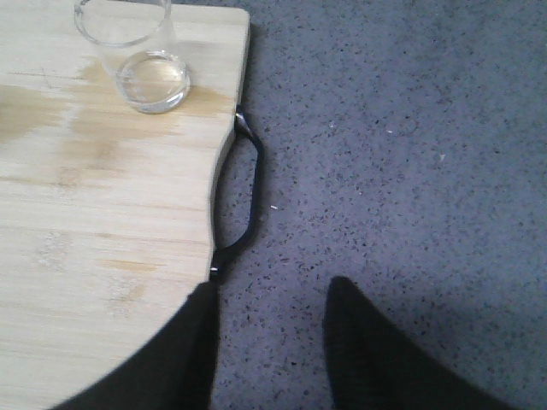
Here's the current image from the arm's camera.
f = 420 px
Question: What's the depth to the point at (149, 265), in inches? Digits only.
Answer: 8.7

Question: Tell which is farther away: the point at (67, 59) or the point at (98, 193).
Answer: point at (67, 59)

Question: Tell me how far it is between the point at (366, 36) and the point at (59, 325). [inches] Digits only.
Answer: 10.8

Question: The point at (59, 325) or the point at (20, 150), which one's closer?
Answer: point at (59, 325)

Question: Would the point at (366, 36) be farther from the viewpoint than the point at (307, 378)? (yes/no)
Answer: yes

